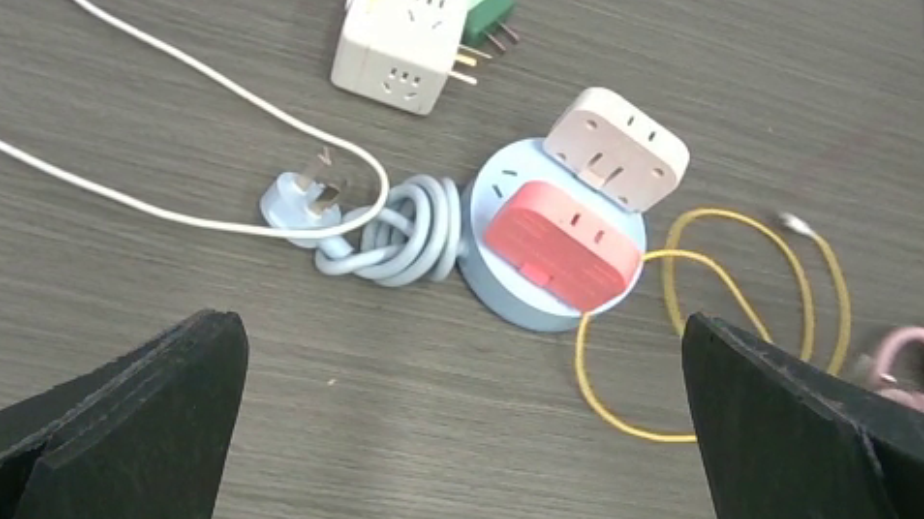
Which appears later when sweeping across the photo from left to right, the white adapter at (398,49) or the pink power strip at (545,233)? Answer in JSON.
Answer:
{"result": "the pink power strip"}
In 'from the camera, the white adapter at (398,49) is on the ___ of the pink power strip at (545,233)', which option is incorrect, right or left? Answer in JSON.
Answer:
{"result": "right"}
